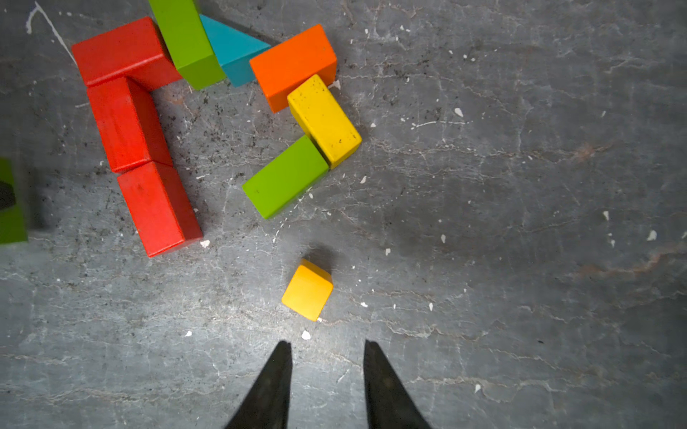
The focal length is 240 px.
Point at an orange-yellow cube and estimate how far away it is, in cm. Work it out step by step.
Pixel: (311, 286)
Edges: (291, 280), (326, 299)
Apparent size = sqrt((326 - 291)^2 + (299 - 280)^2) = 40 px
True size: about 2.9 cm
Depth = focal length * true size / apparent size = 240 * 2.9 / 40 = 17.4 cm
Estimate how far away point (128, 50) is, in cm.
17.1
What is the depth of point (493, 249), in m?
0.21
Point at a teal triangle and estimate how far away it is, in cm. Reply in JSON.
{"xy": [234, 47], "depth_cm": 17.5}
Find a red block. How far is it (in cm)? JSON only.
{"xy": [154, 192], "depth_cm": 17.3}
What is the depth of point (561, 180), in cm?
21.7
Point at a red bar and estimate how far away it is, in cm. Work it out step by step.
Pixel: (122, 104)
Edges: (115, 80), (141, 164)
Apparent size = sqrt((141 - 115)^2 + (164 - 80)^2) = 88 px
True size: about 5.9 cm
Depth = focal length * true size / apparent size = 240 * 5.9 / 88 = 16.1 cm
